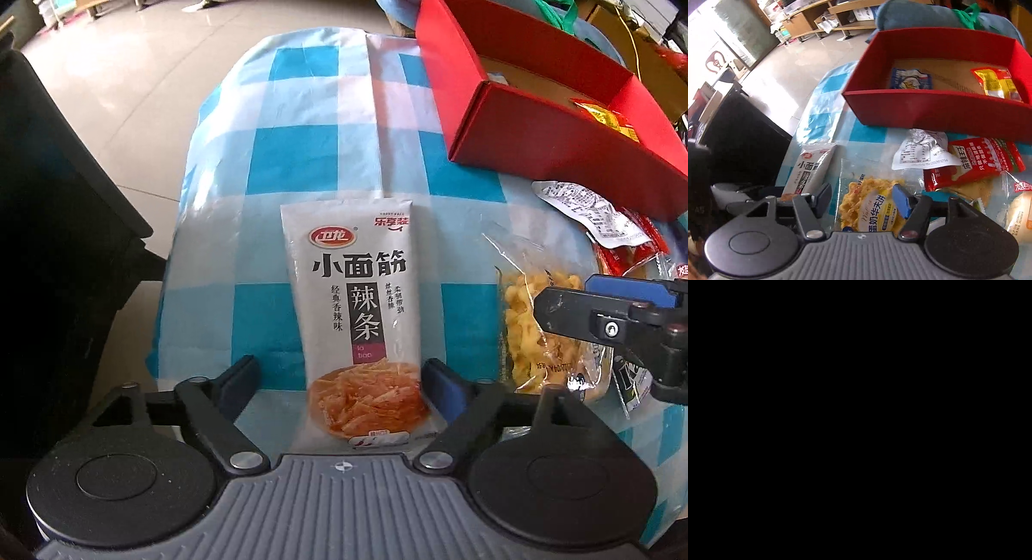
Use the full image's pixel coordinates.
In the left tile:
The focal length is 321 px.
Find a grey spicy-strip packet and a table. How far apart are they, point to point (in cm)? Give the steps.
Grey spicy-strip packet: pixel (353, 310), depth ≈ 15.9 cm
Table: pixel (318, 142), depth ≈ 19.5 cm
Difference across the image ≈ 10.9 cm
Depth difference = 19.5 - 15.9 = 3.6 cm
Total distance = √(difference across the image² + depth difference²) = √(10.9² + 3.6²) = 11.5 cm
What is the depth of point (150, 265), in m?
0.345
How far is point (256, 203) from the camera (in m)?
0.184
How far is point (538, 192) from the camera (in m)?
0.197
